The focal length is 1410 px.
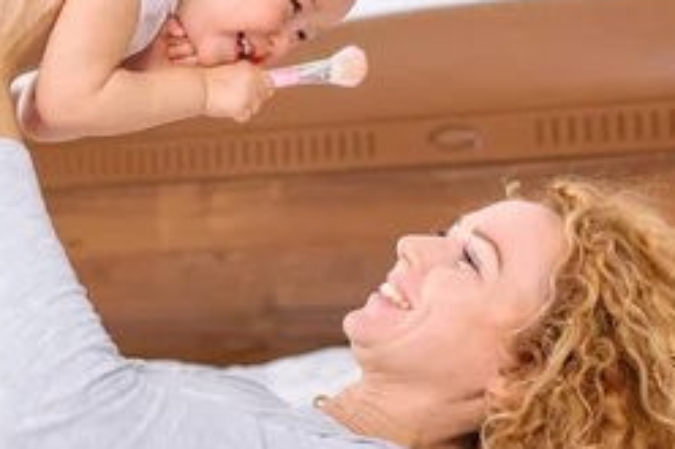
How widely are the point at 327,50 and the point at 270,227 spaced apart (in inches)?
11.9

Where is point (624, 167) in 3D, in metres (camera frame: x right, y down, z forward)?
(0.42, -0.09, 2.10)

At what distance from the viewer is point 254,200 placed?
231cm

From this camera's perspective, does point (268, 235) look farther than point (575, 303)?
Yes

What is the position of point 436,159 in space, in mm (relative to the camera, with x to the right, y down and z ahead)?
(152, -101, 2188)

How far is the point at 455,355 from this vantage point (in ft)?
3.92

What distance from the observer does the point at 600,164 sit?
212 cm

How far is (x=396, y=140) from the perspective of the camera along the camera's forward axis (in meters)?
2.21

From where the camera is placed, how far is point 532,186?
7.00 ft

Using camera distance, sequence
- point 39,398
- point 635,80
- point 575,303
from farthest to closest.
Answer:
point 635,80, point 575,303, point 39,398

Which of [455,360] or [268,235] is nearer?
[455,360]

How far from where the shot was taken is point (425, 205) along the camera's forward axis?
2195 mm

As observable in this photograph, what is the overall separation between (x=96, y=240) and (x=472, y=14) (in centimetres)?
75

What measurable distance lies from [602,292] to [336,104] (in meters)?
1.12

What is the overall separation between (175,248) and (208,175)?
0.44 feet

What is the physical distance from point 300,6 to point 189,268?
1.05 meters

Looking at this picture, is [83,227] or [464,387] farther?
[83,227]

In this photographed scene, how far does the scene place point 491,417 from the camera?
1184 millimetres

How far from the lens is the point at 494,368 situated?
47.4 inches

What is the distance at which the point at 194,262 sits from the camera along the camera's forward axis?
2.35 metres

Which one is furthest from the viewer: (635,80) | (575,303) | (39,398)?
(635,80)

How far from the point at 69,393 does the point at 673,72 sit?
137 cm

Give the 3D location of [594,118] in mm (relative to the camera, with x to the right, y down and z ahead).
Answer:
(376, -157, 2102)
